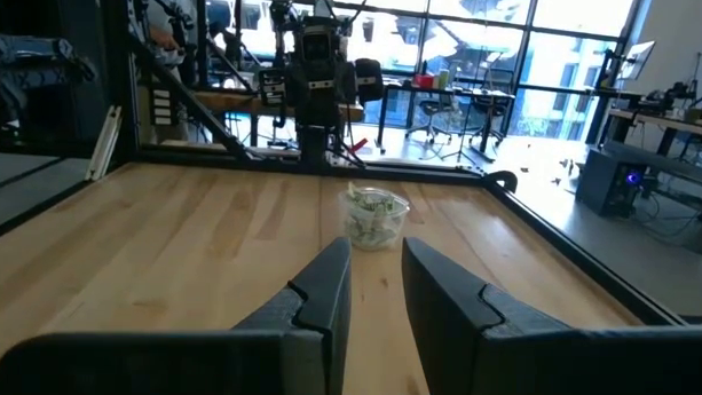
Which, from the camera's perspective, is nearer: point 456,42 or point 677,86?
point 677,86

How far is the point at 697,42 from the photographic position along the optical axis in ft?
11.697

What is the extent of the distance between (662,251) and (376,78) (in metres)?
3.022

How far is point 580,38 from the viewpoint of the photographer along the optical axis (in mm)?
4432

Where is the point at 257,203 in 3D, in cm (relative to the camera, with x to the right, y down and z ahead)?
(-15.1, 0.9, 59.8)

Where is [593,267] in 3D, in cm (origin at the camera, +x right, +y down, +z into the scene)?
(31.4, 9.0, 48.0)

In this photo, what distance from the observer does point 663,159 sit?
116.51 inches

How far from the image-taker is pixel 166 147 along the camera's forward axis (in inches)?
30.40

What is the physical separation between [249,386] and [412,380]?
0.980 feet

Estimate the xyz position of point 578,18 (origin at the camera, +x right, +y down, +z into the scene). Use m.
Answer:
(2.708, -2.122, 4.374)

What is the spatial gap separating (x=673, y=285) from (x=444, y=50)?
3.288 metres

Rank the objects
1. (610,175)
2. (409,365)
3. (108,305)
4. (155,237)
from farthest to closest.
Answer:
(610,175)
(155,237)
(108,305)
(409,365)

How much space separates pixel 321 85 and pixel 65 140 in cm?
55.2

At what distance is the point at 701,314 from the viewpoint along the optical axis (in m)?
1.926

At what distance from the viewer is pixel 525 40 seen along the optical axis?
442.3 cm

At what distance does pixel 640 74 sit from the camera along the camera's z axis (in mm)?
3783

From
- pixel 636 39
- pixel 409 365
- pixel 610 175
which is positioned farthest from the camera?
pixel 636 39

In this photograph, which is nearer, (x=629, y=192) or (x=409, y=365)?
(x=409, y=365)

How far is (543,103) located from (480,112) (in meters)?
0.849

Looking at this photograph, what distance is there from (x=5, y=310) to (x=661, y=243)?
3561mm

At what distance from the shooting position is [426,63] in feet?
14.626

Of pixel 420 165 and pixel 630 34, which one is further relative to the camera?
pixel 630 34

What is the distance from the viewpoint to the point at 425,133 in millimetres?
4621
